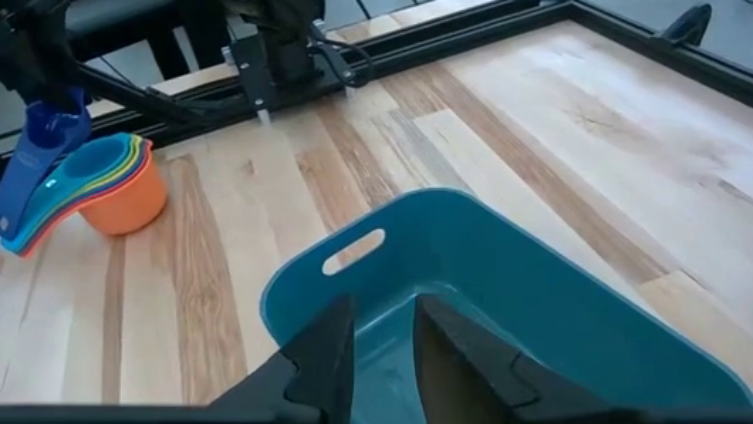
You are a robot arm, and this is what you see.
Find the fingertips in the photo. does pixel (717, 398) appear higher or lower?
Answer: lower
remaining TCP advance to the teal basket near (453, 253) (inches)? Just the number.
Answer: 7.5
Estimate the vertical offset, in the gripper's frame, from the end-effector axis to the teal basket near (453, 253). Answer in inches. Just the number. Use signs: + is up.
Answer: -2.5
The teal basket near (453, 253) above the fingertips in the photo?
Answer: yes
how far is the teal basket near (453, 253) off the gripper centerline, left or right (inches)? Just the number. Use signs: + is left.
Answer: -2.5
